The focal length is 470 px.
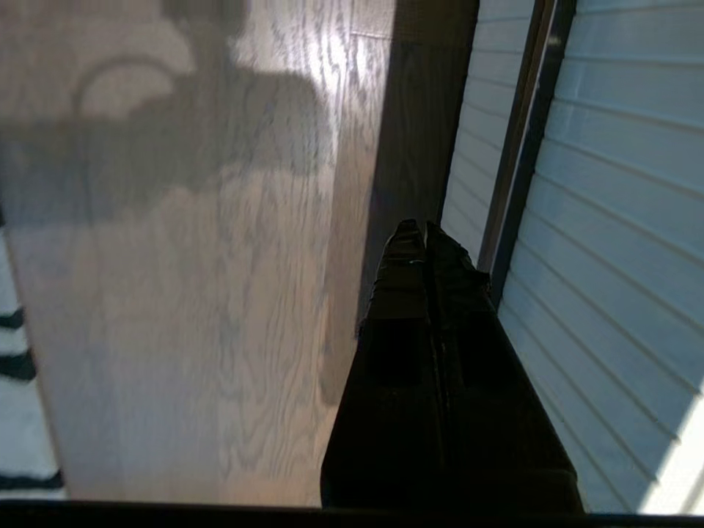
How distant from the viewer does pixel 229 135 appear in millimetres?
498

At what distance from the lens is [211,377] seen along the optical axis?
24.29 inches

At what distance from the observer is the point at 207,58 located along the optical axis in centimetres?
46.6

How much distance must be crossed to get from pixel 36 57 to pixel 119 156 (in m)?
0.107

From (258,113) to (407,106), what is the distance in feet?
0.519

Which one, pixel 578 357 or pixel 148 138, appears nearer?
pixel 578 357

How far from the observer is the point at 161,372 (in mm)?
603

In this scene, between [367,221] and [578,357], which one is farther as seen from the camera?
[367,221]

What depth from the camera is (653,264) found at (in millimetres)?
179

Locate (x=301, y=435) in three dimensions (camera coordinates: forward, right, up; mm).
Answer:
(681, -72, -248)

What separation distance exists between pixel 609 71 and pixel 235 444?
2.102 ft

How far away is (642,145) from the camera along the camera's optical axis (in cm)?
18.6

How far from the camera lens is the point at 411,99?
504mm

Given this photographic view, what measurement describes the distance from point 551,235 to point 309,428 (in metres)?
0.526

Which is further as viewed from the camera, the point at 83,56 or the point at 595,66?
the point at 83,56

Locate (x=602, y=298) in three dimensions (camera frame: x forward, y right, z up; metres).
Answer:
(0.208, 0.114, -0.016)

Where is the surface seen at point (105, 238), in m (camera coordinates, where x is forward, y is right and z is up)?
(0.525, -0.268, 0.028)

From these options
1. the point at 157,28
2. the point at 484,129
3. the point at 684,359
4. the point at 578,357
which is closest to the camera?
the point at 684,359

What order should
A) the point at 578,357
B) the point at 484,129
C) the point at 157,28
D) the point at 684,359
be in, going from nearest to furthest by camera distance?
the point at 684,359 → the point at 578,357 → the point at 484,129 → the point at 157,28

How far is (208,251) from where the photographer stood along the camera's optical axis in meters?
0.547

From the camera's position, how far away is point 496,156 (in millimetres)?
306

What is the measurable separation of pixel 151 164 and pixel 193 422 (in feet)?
1.138

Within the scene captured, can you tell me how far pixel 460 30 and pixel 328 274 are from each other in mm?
308
